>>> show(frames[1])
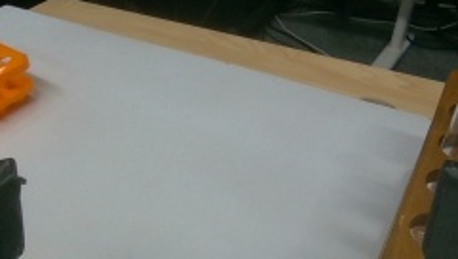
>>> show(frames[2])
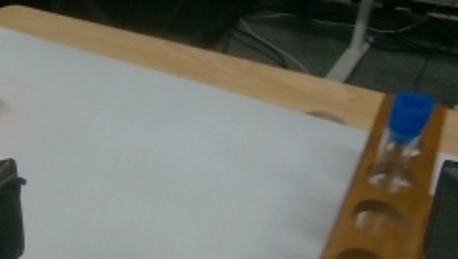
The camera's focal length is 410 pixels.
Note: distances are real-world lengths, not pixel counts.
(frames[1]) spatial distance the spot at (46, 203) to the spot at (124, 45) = 25.3 cm.
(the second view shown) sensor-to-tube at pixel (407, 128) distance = 19.0 cm.
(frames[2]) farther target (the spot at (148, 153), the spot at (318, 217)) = The spot at (148, 153).
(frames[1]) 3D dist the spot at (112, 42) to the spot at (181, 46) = 8.6 cm.
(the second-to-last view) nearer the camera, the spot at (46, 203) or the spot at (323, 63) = The spot at (46, 203).
